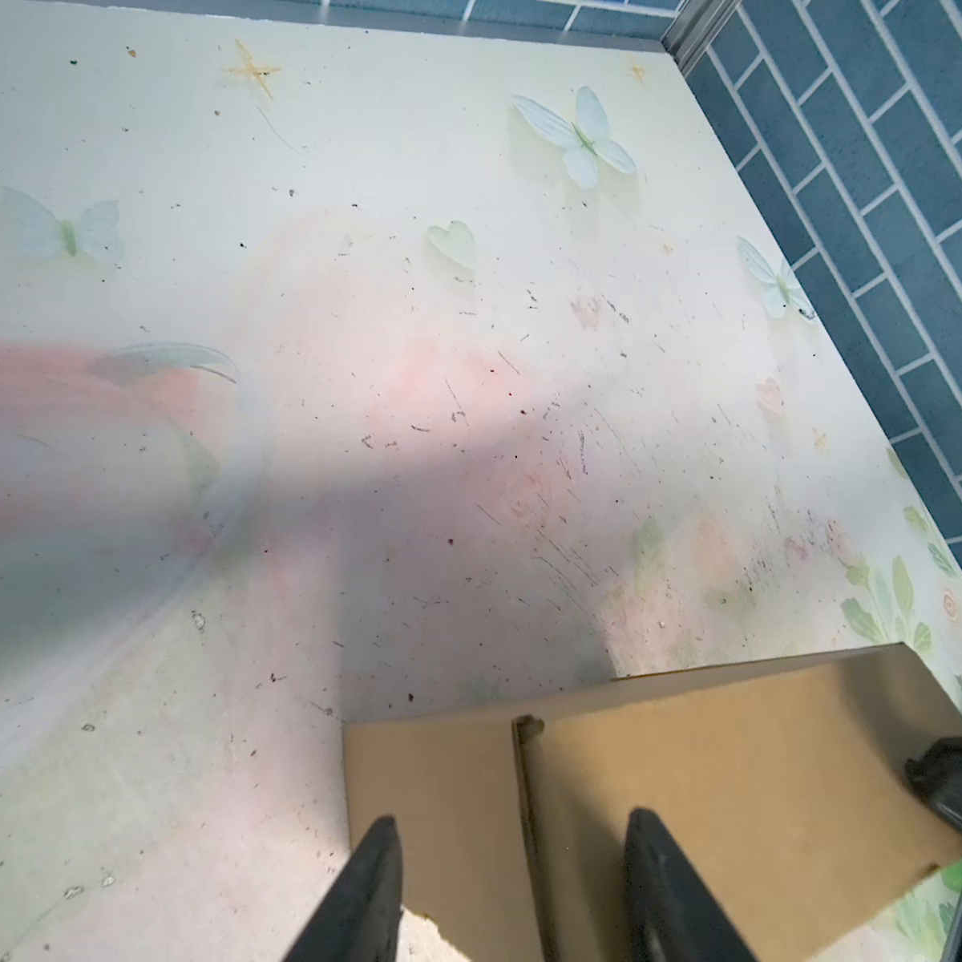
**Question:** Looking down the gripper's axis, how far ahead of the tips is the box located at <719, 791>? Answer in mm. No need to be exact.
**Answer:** ~15 mm

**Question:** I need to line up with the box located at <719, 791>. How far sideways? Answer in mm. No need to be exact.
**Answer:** right by 44 mm

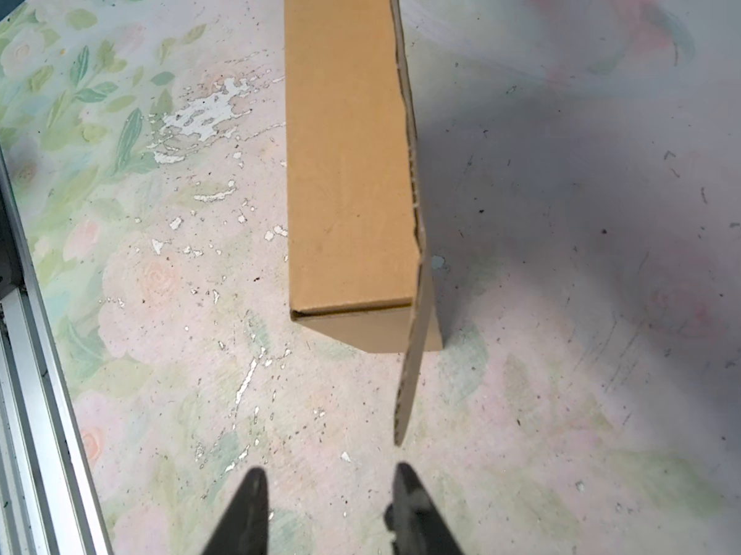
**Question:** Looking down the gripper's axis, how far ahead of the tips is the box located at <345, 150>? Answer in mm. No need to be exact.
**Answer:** ~95 mm

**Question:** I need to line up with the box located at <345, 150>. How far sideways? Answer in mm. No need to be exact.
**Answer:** right by 9 mm

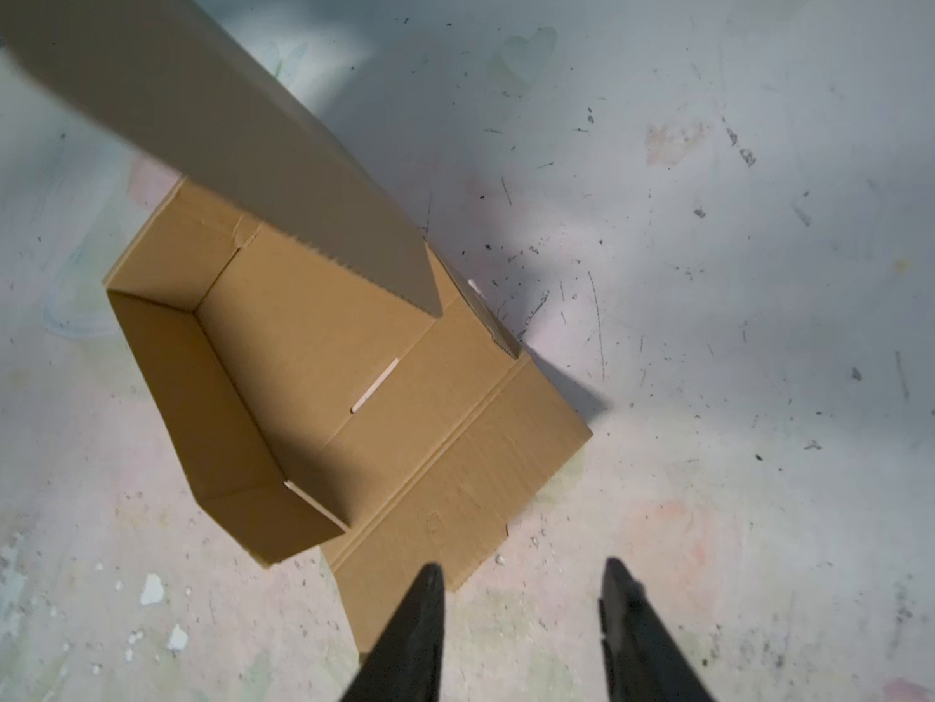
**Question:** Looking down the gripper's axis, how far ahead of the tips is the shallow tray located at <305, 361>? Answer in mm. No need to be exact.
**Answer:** ~165 mm

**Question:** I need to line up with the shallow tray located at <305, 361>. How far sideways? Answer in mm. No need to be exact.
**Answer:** left by 129 mm

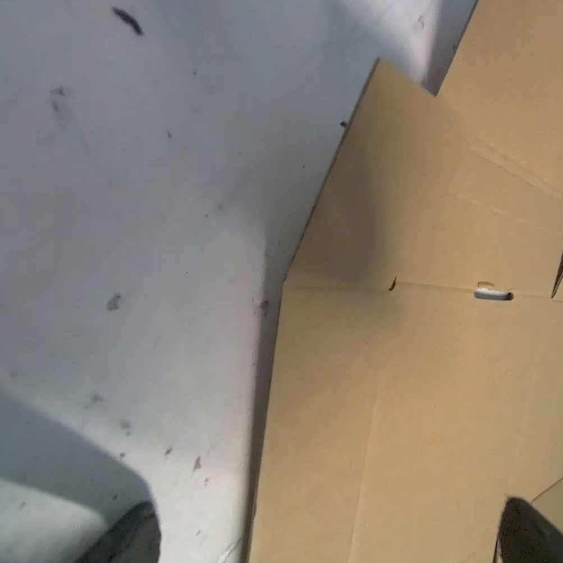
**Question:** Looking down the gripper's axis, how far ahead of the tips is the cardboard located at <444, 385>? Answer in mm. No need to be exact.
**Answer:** ~68 mm

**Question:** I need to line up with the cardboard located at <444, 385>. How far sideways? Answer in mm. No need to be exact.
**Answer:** right by 51 mm

